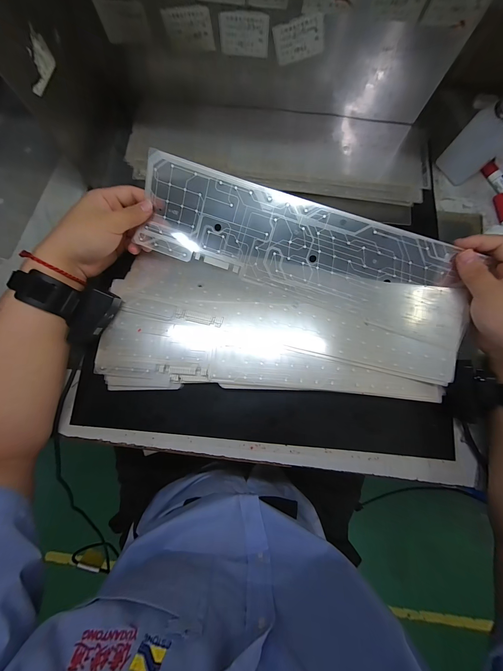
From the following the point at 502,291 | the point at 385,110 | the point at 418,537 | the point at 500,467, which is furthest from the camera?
the point at 418,537

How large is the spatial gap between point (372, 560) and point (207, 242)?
5.031ft

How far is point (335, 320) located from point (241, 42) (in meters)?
0.378

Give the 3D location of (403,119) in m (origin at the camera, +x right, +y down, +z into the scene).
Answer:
(0.236, -0.335, 0.380)

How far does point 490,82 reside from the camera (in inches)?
16.30

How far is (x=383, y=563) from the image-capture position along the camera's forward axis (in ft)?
3.594

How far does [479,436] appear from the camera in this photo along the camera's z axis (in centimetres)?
29.8

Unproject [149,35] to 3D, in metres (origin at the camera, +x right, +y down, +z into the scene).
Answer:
(-0.133, -0.391, 0.319)

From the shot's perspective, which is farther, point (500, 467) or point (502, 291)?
point (500, 467)

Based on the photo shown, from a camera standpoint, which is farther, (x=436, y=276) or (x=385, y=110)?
(x=385, y=110)

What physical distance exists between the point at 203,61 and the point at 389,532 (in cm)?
162.3

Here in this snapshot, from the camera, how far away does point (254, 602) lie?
0.244 metres

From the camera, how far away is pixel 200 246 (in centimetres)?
31.3

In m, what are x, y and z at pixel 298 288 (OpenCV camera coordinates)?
(0.060, -0.059, 0.310)

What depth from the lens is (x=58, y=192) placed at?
0.372 metres

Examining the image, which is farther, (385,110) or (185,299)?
(385,110)

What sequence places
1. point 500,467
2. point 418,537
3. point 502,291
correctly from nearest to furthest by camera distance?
1. point 502,291
2. point 500,467
3. point 418,537

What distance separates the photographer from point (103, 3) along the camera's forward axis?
0.294 m

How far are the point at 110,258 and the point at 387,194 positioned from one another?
1.339 ft

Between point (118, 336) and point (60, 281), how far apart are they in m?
0.084

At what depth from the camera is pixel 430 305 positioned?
11.85 inches

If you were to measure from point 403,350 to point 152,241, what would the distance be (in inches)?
13.48

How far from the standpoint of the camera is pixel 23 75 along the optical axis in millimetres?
245
